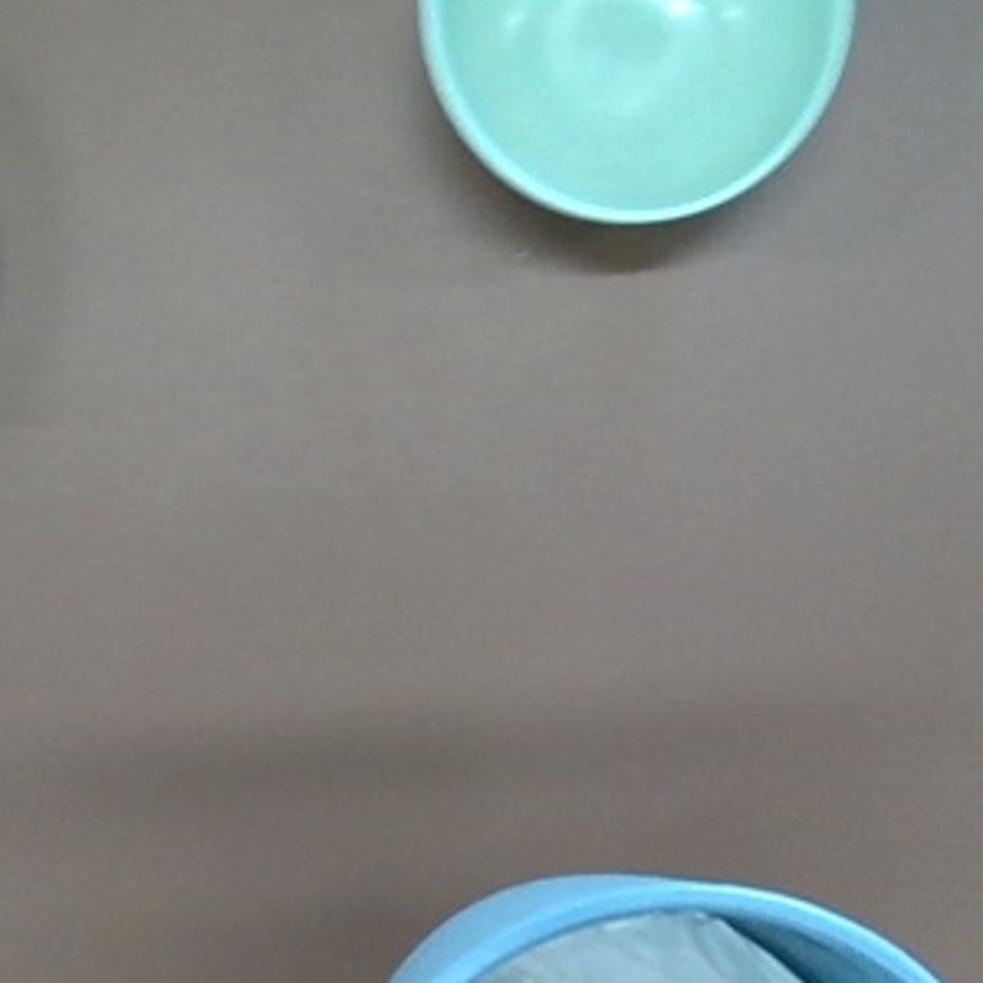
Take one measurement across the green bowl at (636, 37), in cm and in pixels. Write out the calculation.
Actual span ≈ 13.6 cm
Edges: (425, 49), (846, 49)
Span in pixels = 846 - 425 = 421 px
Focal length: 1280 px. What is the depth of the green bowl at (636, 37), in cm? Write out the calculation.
Depth = focal length · actual span / span in pixels = 1280 · 13.6 / 421 = 41.3 cm
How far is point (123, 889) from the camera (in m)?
0.501
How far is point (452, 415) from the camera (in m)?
0.473
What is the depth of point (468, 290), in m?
0.466
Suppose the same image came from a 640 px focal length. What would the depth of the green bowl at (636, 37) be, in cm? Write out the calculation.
Depth = focal length · actual span / span in pixels = 640 · 13.6 / 421 = 20.7 cm
